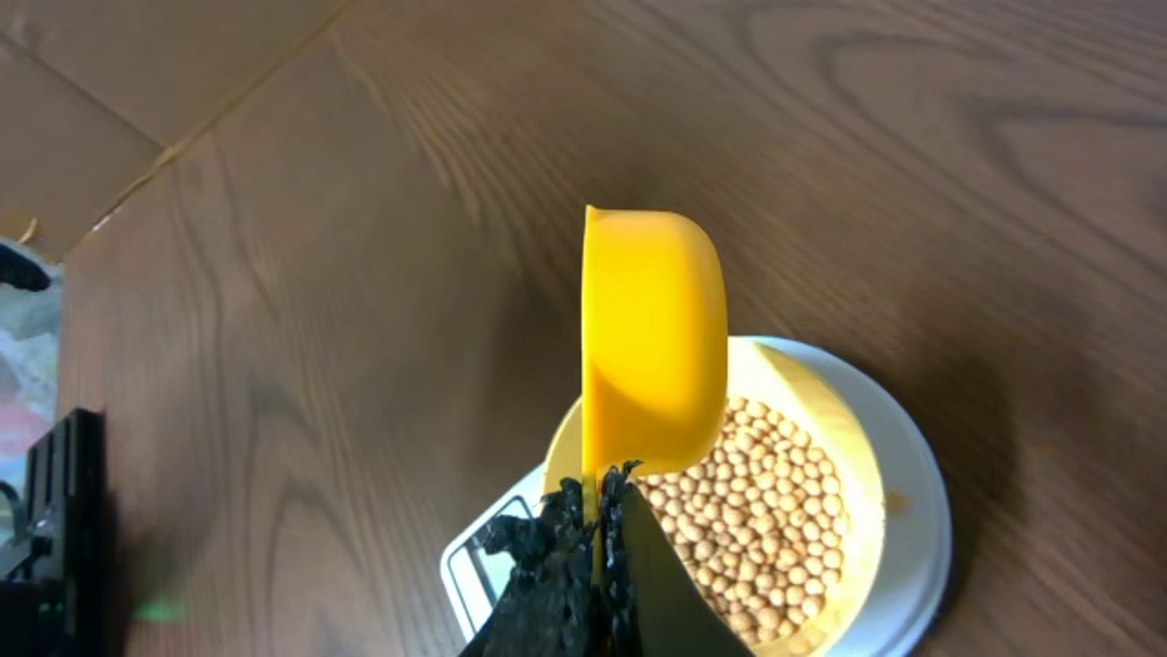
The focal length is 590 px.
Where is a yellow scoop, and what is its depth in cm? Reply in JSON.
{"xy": [653, 289], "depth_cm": 11.5}
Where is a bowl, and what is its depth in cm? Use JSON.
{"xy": [772, 380], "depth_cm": 22.5}
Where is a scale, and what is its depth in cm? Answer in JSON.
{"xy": [898, 612], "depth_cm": 20.2}
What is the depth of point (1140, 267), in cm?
25.3
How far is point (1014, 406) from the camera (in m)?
0.25
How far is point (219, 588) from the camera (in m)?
0.39
